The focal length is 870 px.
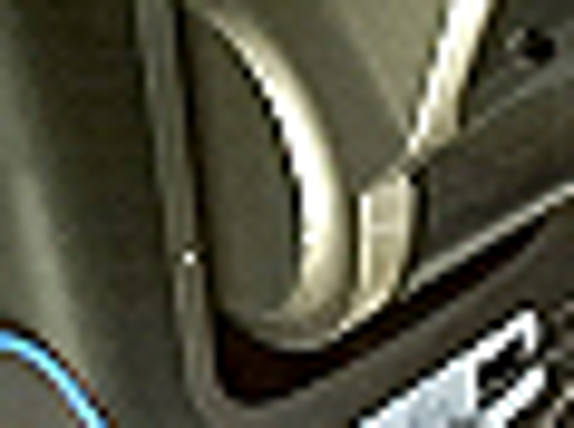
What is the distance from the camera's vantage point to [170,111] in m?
0.24

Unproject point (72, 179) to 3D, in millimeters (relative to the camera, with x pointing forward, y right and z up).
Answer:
(259, -63, 10)

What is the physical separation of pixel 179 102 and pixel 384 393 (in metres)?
0.20

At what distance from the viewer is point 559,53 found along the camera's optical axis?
6.76 inches

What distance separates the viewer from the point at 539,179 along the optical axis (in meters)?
0.27

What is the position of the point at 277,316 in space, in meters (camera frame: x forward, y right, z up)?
(0.252, -0.003, -0.029)

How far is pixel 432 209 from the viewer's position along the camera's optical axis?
237mm

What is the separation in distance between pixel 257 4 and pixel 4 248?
0.11m

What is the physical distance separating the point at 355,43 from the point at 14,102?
0.350 ft

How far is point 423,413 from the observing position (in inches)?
15.88

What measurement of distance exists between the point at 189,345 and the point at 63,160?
6.9cm

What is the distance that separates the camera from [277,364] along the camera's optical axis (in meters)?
0.33

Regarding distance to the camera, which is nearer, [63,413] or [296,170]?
[296,170]

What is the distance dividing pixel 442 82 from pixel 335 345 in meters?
0.17

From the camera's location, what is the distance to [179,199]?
251 mm

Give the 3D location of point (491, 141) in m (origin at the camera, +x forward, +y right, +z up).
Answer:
(0.243, 0.057, 0.021)

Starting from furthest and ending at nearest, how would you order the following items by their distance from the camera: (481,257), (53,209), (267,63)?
1. (481,257)
2. (53,209)
3. (267,63)

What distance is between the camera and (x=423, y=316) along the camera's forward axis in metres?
0.36

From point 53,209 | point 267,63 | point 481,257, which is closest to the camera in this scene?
point 267,63

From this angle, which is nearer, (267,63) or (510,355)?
(267,63)

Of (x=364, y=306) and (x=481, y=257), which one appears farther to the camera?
(x=481, y=257)

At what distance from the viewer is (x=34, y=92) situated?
0.25 metres

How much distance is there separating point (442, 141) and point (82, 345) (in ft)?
0.48
